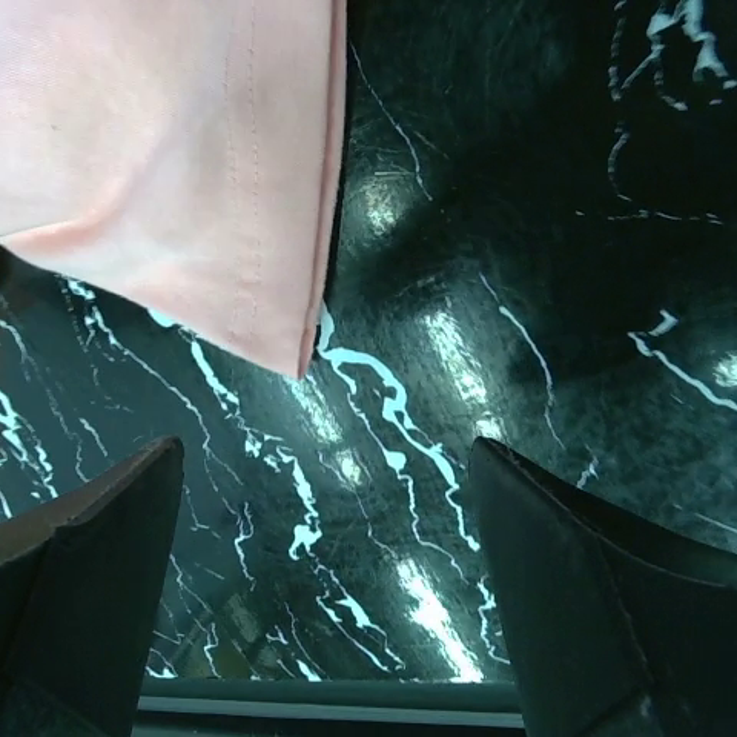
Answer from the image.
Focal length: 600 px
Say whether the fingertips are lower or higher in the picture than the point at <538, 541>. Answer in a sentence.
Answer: In the picture, the fingertips appear higher than the point at <538, 541>.
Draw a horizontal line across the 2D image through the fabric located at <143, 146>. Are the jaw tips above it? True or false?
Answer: False.
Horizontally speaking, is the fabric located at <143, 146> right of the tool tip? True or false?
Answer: False.
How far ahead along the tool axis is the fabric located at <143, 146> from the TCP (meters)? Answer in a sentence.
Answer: Ignoring sideways offset, the fabric located at <143, 146> is ahead of the fingertips along the gripper's axis by 0.073 meters.
